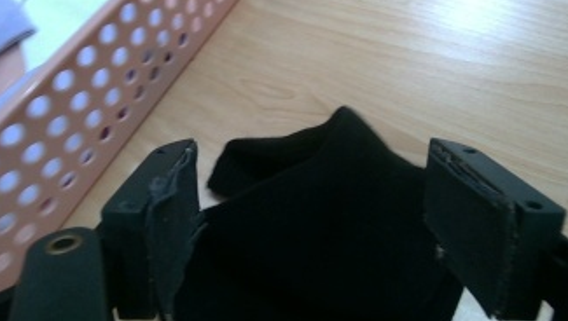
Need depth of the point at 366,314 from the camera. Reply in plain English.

Estimated at 0.178 metres.

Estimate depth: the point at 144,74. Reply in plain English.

That's 0.209 metres.

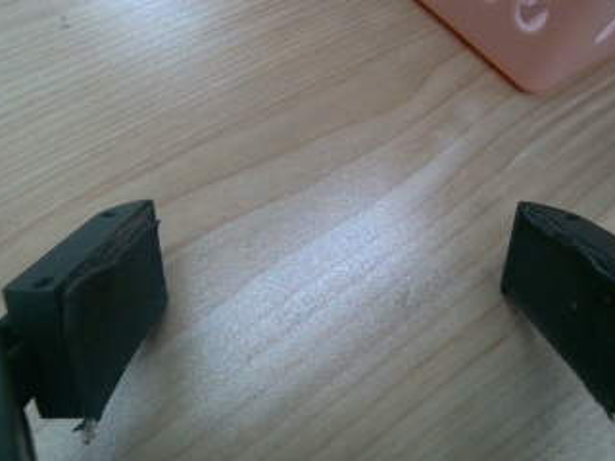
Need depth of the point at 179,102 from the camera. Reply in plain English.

Estimated at 0.125 metres.

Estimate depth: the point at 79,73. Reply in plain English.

That's 0.129 metres.

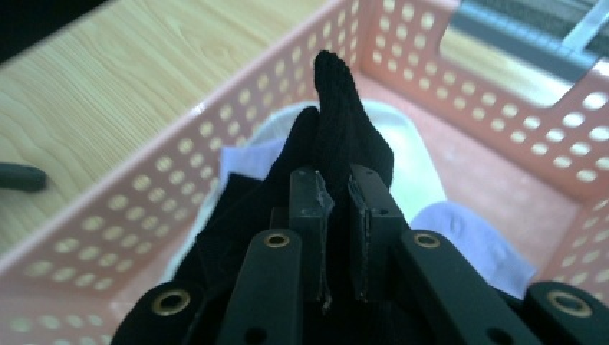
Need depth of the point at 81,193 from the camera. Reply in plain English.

Estimated at 0.244 metres.

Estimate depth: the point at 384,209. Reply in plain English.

That's 0.079 metres.

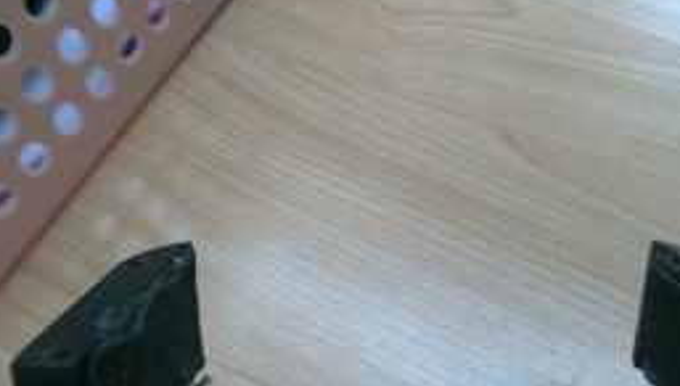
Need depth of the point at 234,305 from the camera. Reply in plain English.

Estimated at 0.162 metres.

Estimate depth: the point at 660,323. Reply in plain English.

That's 0.085 metres.

